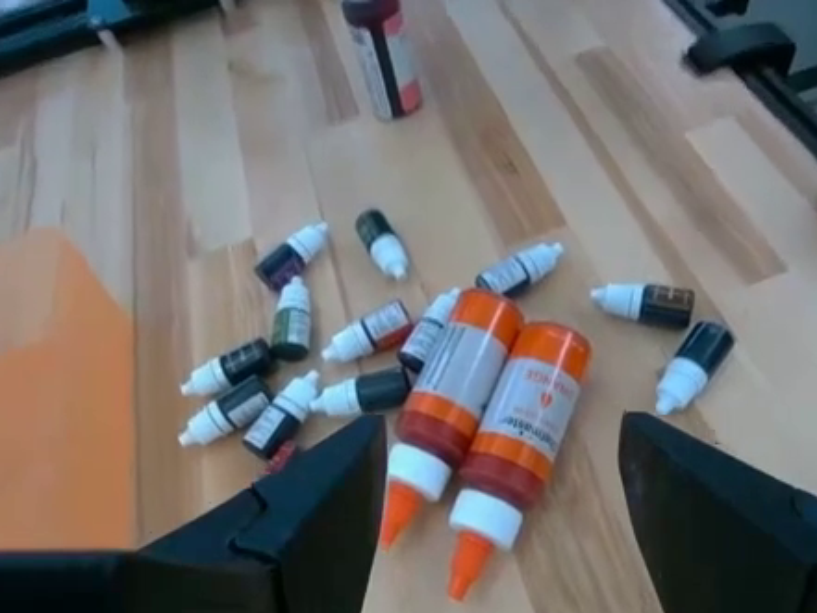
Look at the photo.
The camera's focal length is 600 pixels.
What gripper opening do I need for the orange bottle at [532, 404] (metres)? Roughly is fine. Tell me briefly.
The orange bottle at [532, 404] has a width of 0.03 metres.
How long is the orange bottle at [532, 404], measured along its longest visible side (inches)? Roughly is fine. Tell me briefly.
Judging from the image, the orange bottle at [532, 404] is about 5 inches long.
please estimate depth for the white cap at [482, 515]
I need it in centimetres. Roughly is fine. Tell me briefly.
The camera sees the white cap at [482, 515] at a depth of 23 centimetres.
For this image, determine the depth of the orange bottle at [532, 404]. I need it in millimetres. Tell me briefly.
Measured from the camera, the orange bottle at [532, 404] is 247 millimetres away.
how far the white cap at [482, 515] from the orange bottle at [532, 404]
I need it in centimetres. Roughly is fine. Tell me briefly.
From the white cap at [482, 515] to the orange bottle at [532, 404] it is 5 centimetres.
